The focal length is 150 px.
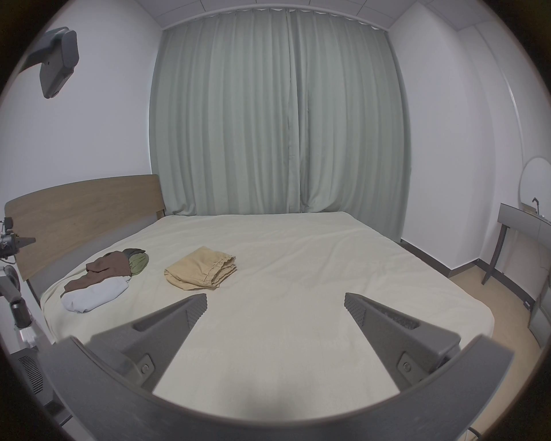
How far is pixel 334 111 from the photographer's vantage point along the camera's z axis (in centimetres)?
116.3

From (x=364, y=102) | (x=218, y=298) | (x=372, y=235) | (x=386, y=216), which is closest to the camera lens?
(x=218, y=298)

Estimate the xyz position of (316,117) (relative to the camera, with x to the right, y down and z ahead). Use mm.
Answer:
(383, -958, 1187)

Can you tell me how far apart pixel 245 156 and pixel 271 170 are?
0.918ft

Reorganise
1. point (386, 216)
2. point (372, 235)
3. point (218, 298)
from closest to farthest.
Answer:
point (218, 298) → point (372, 235) → point (386, 216)

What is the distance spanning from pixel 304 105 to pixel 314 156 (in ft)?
1.619

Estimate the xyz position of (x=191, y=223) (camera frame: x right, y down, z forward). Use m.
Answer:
(-0.724, 0.020, 1.193)

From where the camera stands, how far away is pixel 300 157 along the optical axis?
4.305 feet

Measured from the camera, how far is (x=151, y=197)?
124.1cm

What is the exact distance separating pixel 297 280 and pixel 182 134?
5.409ft

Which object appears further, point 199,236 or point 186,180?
point 186,180

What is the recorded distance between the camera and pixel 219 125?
4.037ft

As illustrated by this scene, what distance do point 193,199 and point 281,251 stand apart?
48.29 inches

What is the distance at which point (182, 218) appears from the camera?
1.344 m

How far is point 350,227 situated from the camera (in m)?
1.039

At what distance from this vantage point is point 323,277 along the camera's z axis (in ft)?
1.703

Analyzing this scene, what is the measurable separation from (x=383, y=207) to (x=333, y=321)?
1.548 m

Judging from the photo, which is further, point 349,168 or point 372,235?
point 349,168

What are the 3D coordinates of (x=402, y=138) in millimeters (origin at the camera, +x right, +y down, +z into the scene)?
(1384, -897, 1167)

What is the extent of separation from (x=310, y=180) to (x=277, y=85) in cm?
99.5

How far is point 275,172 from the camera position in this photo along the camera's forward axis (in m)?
1.398

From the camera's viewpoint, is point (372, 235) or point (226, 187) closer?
point (372, 235)

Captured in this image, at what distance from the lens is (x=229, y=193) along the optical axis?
146.2 centimetres
